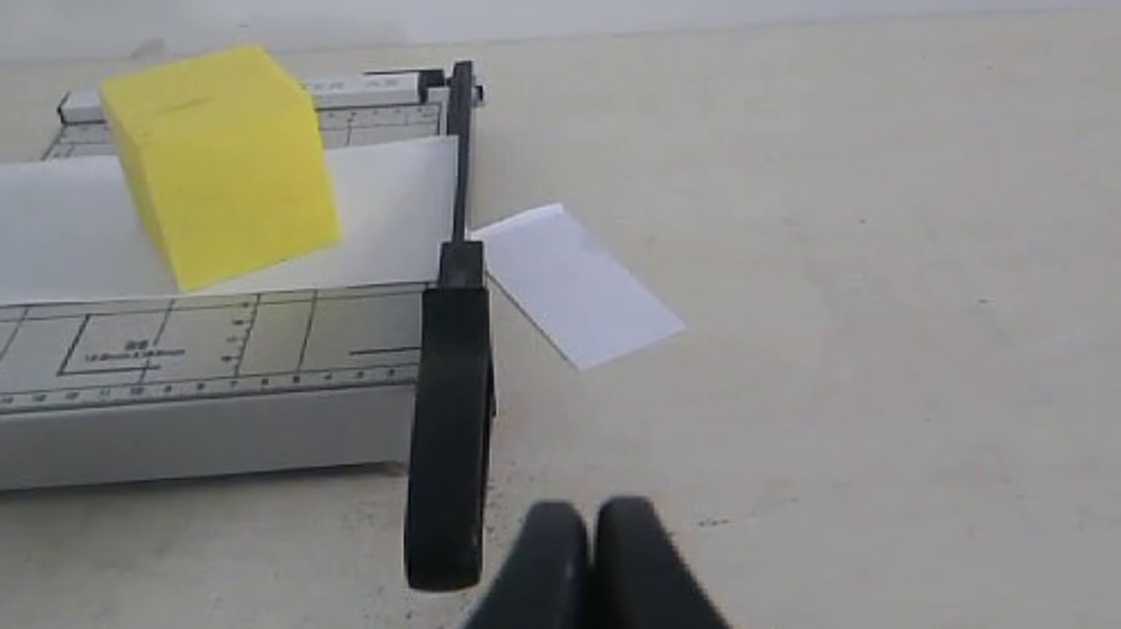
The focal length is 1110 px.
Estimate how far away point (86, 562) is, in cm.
35.1
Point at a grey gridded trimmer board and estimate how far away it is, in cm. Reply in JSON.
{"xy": [5, 397], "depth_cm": 35.9}
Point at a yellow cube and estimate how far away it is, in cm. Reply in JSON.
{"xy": [217, 131], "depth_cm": 38.1}
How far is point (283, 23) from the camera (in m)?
0.655
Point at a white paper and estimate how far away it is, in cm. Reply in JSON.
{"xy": [551, 267], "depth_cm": 47.4}
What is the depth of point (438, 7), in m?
0.652
